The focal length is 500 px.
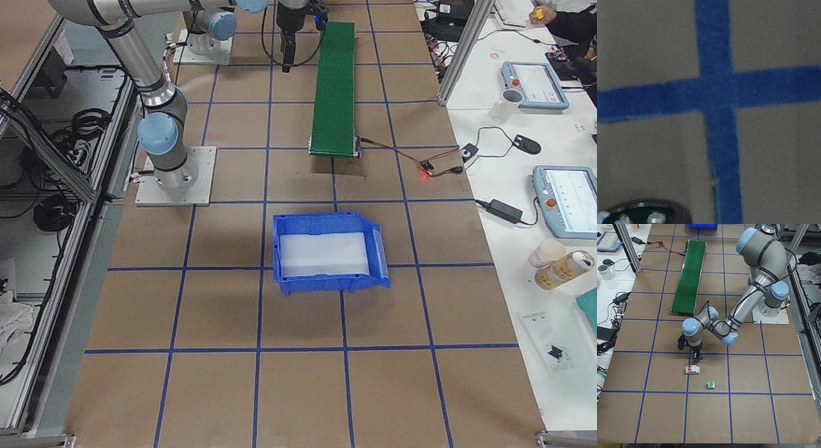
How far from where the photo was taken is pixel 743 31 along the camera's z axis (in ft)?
0.48

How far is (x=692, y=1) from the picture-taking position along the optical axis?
0.473ft

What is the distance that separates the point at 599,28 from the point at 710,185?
0.194 feet

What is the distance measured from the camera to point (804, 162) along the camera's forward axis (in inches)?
6.25

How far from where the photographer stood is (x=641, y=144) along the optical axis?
154mm

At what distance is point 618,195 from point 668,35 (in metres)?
0.05

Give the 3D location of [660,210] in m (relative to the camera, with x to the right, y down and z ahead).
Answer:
(-0.015, 0.030, 0.152)

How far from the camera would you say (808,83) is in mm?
153

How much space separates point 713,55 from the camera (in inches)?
5.84

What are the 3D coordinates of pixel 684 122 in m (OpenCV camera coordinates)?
(-0.008, 0.003, 0.153)

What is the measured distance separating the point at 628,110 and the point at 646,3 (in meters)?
0.03

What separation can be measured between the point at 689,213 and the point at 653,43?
54mm

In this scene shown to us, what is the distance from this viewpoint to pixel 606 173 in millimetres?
155

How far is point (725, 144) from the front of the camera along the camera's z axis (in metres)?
0.16

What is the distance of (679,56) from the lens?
0.15m

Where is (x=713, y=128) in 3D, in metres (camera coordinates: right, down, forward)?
(0.001, 0.005, 0.154)

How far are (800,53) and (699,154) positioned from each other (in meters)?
0.04
